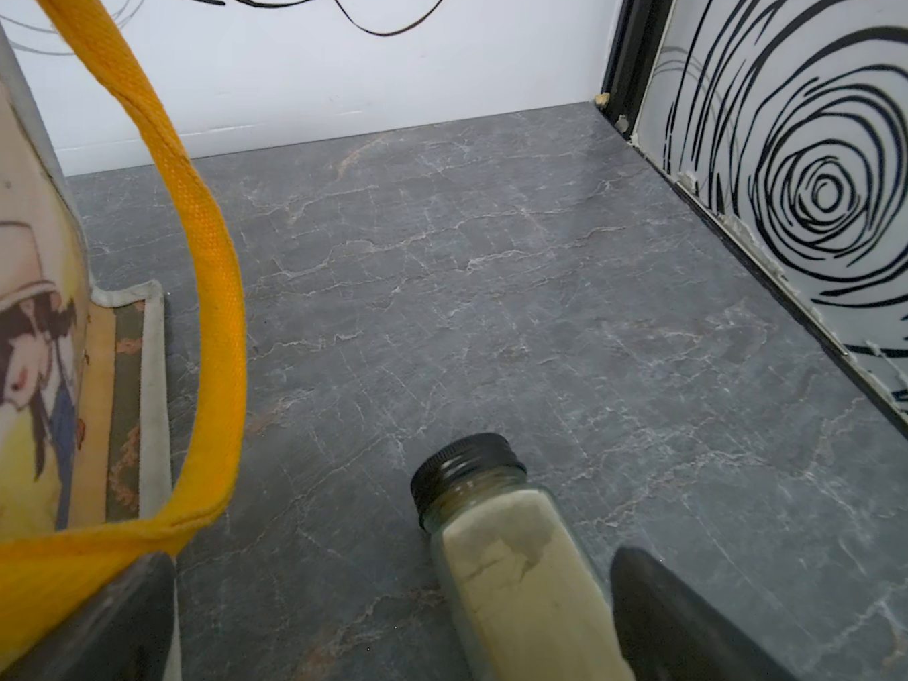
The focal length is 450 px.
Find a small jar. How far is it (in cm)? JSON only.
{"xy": [521, 582], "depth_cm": 13.3}
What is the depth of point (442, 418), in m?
0.22
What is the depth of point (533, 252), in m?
0.29
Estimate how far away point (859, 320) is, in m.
0.27
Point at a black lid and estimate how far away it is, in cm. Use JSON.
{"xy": [476, 453], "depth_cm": 15.9}
